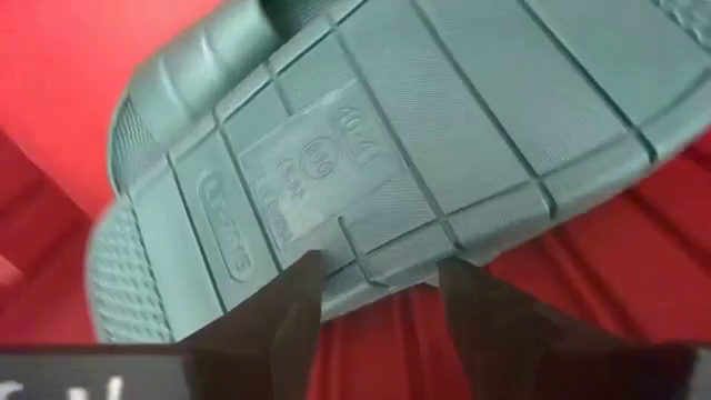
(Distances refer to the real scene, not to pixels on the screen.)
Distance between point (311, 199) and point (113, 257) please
Approximately 4.1 inches
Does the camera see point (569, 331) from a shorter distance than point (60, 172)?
Yes
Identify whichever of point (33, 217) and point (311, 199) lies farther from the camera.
Point (33, 217)
